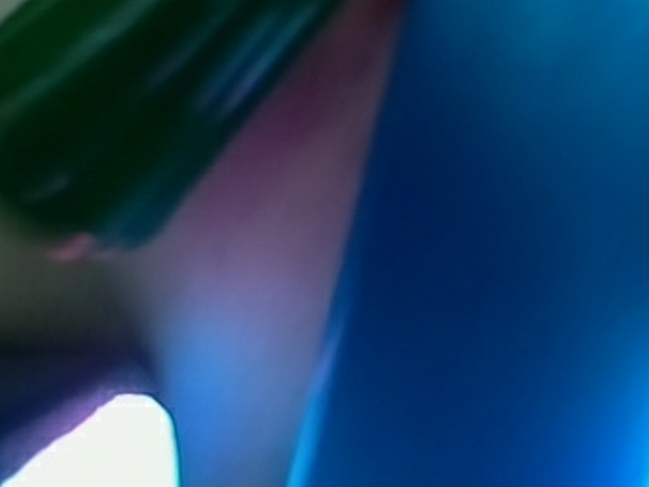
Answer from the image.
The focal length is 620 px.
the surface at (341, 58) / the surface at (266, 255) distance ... 2.0 centimetres
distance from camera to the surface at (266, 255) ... 6.0 centimetres
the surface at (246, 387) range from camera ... 6.4 centimetres
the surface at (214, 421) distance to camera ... 6.5 centimetres
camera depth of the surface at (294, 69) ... 5.4 centimetres
